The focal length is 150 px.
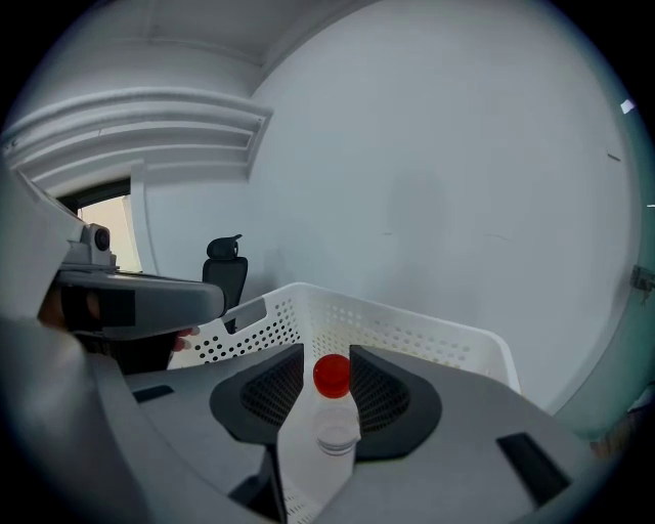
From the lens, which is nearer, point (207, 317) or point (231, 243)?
point (207, 317)

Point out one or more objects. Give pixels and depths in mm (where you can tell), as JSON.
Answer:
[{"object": "white perforated plastic basket", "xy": [430, 329], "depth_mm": 175}, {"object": "small clear red-capped bottle", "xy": [329, 413]}, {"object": "red cap", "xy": [332, 377]}]

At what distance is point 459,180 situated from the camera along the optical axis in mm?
406

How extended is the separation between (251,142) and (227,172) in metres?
0.352

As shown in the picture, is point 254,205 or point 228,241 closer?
point 228,241

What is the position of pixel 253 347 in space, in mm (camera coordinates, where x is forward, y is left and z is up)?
(253, 134, -149)

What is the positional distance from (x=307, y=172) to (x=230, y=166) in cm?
92.1

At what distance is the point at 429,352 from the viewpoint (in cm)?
17.9

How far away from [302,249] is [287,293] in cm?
74.5

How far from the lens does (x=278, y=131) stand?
0.878m

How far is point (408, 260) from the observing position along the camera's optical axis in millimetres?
607

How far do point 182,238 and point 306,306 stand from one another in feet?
4.454

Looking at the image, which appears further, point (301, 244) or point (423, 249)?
point (301, 244)

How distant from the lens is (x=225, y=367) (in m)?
0.060

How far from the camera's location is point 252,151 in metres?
1.140

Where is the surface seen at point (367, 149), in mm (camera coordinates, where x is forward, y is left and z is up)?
(579, -186, 518)

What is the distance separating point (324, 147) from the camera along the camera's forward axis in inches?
27.77

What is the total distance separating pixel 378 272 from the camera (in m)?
0.717
